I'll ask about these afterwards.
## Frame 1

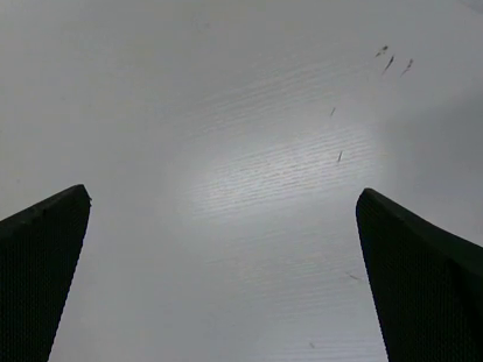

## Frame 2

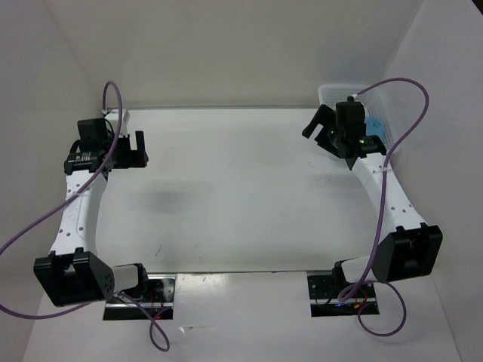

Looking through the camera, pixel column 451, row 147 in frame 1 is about 32.8 cm away.
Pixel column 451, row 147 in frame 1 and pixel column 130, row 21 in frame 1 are 31.2 cm apart.
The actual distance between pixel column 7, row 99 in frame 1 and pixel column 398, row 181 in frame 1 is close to 44.4 cm.
